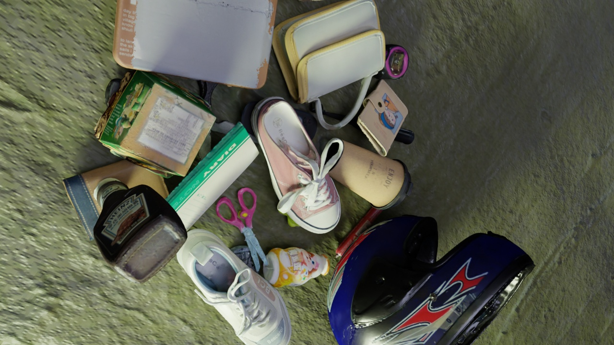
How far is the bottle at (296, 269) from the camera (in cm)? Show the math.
Opposite edges: (263, 268), (329, 265)
Physical size ~ 10.9 cm
Size in pixels = sqrt((329 - 263)**2 + (268 - 265)**2) = 66 px
Focal length ~ 440 px
Distance = focal length * physical size / size in pixels = 440 * 10.9 / 66 = 72.7 cm
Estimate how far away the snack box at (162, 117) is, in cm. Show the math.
Opposite edges: (106, 89), (205, 139)
Physical size ~ 13.0 cm
Size in pixels = sqrt((205 - 106)**2 + (139 - 89)**2) = 111 px
Distance = focal length * physical size / size in pixels = 440 * 13.0 / 111 = 51.5 cm
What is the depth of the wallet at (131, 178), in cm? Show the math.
Opposite edges: (80, 221), (163, 179)
Physical size ~ 12.2 cm
Size in pixels = sqrt((163 - 80)**2 + (221 - 179)**2) = 93 px
Distance = focal length * physical size / size in pixels = 440 * 12.2 / 93 = 57.7 cm
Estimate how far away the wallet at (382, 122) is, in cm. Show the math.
Opposite edges: (382, 79), (385, 156)
Physical size ~ 12.7 cm
Size in pixels = sqrt((385 - 382)**2 + (156 - 79)**2) = 77 px
Distance = focal length * physical size / size in pixels = 440 * 12.7 / 77 = 72.6 cm
